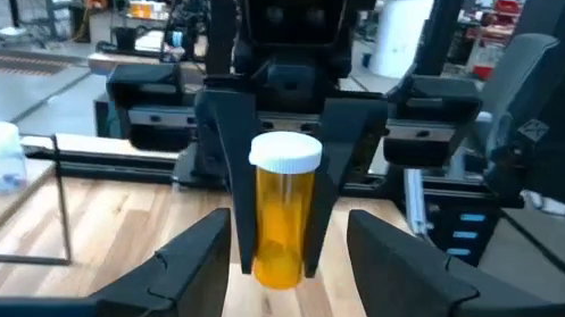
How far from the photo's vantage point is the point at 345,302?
47.2 cm

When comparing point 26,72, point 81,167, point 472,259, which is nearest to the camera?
point 81,167

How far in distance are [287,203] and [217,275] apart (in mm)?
56

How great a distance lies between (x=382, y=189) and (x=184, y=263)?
69.0 cm

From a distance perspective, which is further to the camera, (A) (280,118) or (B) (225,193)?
(B) (225,193)

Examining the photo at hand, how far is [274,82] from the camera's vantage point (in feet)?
0.608

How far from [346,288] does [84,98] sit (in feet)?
11.913

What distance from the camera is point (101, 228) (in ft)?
1.754

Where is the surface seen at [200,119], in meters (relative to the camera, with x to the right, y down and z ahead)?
(-0.041, -0.019, 0.180)

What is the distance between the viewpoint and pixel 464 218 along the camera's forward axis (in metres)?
0.755

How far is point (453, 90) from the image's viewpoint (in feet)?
0.621

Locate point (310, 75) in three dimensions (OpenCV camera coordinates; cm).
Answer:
(1.4, -4.1, 18.4)

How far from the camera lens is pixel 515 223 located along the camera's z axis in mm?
2436

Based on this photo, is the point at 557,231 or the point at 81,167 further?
the point at 557,231

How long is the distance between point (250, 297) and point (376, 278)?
401mm

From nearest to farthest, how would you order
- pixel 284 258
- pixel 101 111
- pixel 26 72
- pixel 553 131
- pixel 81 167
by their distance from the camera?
pixel 284 258, pixel 81 167, pixel 553 131, pixel 101 111, pixel 26 72

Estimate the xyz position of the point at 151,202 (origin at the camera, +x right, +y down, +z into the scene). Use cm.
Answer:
(-22.3, 7.6, 61.5)

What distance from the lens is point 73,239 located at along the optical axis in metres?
0.505

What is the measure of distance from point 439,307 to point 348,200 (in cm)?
65.3

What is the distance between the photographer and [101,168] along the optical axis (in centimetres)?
66.2

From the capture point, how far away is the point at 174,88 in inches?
7.44

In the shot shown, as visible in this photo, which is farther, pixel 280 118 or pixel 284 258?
pixel 280 118

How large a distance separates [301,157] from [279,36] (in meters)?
0.086
